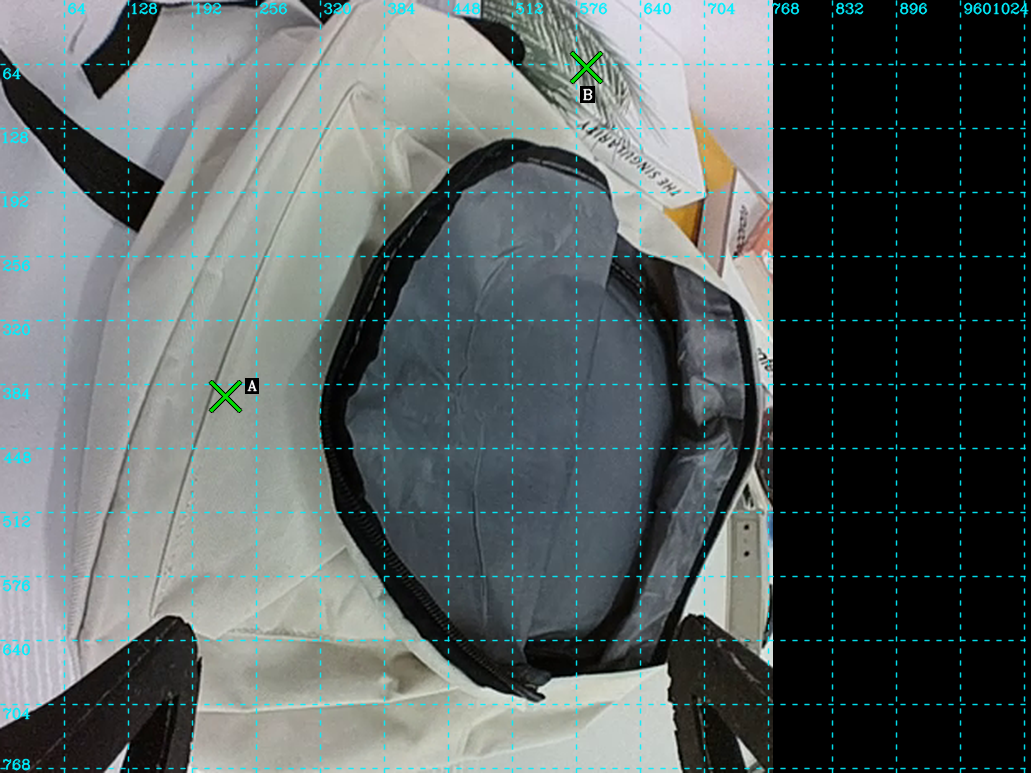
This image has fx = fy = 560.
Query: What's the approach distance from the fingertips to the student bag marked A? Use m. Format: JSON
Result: {"estimate_m": 0.094}
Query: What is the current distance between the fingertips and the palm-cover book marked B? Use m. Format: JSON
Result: {"estimate_m": 0.393}
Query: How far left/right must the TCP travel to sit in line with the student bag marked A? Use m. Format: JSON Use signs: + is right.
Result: {"right_m": -0.073}
